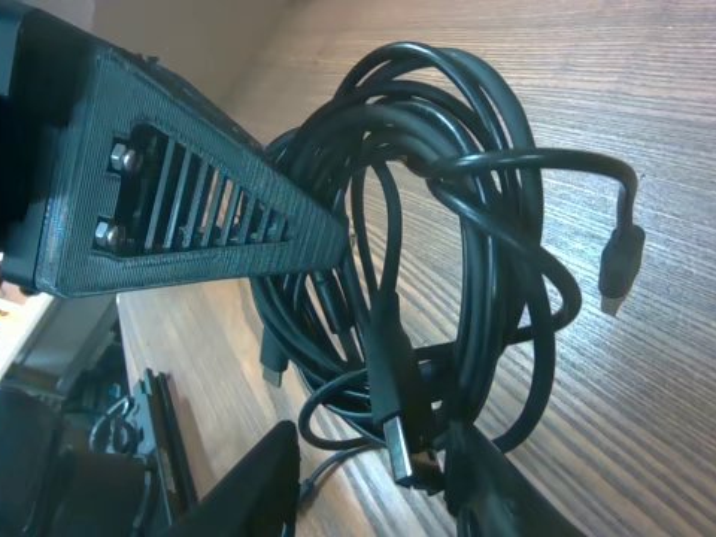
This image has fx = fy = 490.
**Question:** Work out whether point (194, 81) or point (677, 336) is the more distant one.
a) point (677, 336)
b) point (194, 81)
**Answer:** b

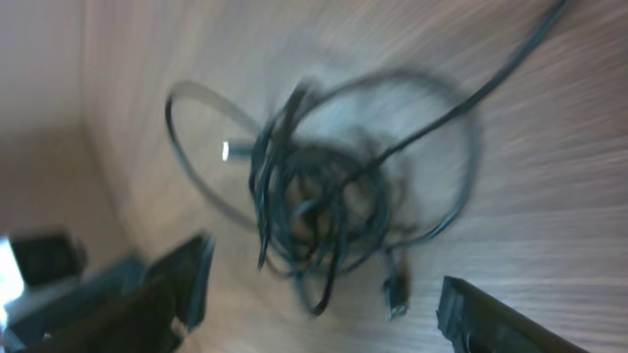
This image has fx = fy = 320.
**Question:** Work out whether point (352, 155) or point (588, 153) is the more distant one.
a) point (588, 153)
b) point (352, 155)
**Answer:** b

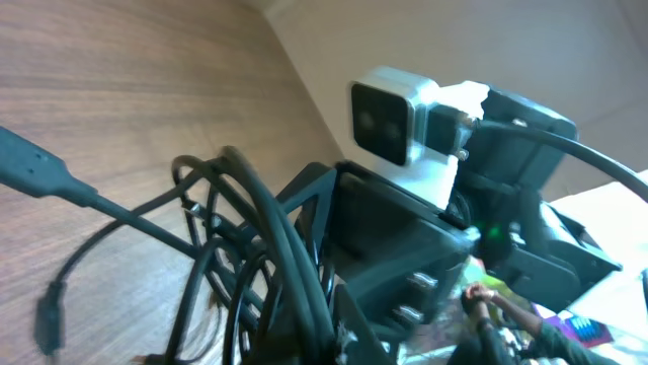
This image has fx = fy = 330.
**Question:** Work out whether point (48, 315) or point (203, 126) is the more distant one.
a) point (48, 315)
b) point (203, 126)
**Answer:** b

